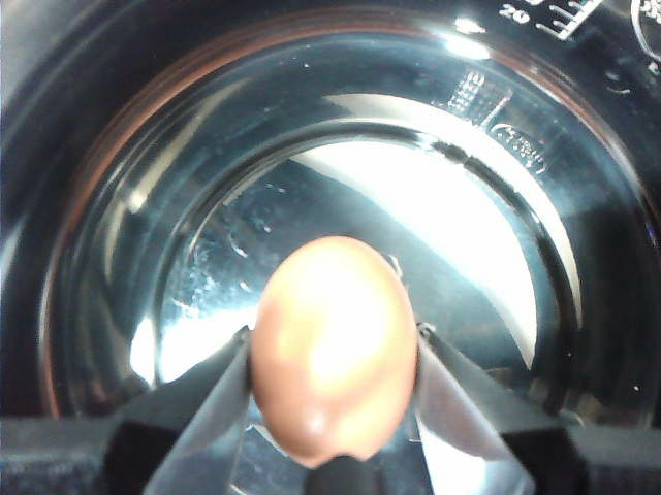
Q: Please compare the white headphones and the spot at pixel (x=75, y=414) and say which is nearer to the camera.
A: I can't spot any white headphones.
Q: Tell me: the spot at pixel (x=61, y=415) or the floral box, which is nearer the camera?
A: No floral box in view, so I can't say.
